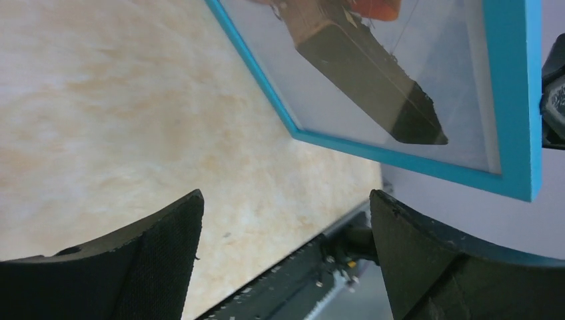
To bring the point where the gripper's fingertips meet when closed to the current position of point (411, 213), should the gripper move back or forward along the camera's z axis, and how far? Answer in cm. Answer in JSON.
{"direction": "back", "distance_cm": 4.0}

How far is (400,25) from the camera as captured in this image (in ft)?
0.769

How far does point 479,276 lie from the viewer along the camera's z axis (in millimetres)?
65

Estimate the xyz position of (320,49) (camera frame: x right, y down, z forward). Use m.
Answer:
(0.037, -0.122, 0.316)

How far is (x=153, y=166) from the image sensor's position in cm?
30.6

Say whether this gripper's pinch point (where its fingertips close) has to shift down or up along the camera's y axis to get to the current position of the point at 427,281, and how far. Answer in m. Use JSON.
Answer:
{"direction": "down", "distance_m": 0.018}

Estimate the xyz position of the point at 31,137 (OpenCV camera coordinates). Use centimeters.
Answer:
(-20.6, -1.9, 23.0)

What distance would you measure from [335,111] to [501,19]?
0.703 ft

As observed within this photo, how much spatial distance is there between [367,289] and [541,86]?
23.78 inches

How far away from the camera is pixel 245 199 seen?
1.333 feet

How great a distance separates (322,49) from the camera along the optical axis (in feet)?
1.030

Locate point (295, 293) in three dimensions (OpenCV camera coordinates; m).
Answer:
(0.014, 0.220, 0.473)

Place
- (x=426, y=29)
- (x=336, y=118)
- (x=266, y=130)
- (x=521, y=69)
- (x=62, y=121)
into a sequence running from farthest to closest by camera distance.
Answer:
1. (x=266, y=130)
2. (x=336, y=118)
3. (x=62, y=121)
4. (x=426, y=29)
5. (x=521, y=69)

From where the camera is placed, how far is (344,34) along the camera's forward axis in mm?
280

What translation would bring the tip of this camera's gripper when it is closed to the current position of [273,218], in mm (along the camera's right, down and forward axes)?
(-21, 71, 300)

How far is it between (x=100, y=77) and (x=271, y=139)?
0.244 m

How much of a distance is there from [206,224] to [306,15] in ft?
0.868

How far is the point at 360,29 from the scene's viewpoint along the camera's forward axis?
263 millimetres

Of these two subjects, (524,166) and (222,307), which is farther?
(222,307)

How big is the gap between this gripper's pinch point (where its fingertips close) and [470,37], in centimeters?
17.6

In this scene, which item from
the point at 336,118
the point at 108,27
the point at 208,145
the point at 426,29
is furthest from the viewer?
the point at 336,118

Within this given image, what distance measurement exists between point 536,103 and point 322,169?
0.383 meters

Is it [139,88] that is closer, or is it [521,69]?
[521,69]

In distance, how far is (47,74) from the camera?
23.9 cm

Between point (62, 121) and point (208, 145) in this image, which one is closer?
point (62, 121)

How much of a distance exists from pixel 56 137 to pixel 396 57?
11.94 inches

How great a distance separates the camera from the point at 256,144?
1.410 ft
